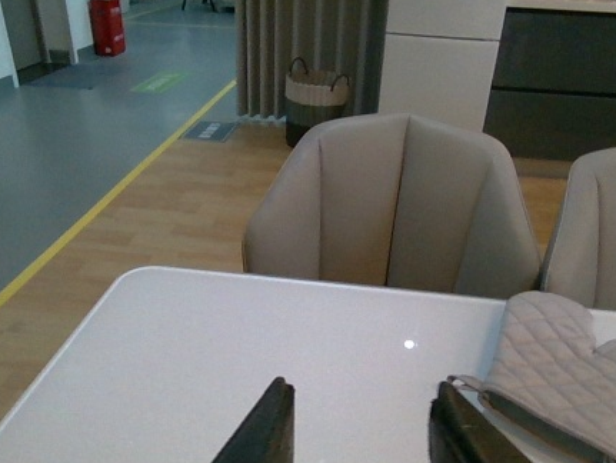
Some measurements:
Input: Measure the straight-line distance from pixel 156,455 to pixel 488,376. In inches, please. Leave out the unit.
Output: 13.3
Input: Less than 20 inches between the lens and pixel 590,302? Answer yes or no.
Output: no
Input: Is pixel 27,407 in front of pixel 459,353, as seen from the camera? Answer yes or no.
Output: yes
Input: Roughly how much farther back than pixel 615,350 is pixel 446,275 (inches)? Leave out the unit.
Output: 12.2
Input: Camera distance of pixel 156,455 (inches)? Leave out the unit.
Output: 20.4
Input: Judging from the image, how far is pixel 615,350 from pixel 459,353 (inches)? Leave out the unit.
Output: 6.7
